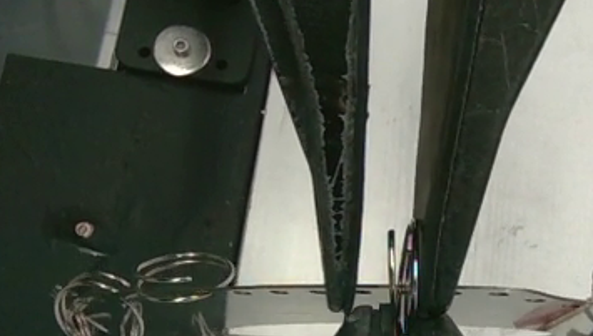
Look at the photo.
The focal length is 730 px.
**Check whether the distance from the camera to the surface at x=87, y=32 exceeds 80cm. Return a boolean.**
False

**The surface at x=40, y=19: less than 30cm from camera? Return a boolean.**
False

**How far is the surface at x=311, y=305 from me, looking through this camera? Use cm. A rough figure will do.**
37cm.

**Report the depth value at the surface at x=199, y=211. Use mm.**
384mm.

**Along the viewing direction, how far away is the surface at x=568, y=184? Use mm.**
396mm.

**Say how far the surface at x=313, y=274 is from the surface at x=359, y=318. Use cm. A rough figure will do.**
25cm.

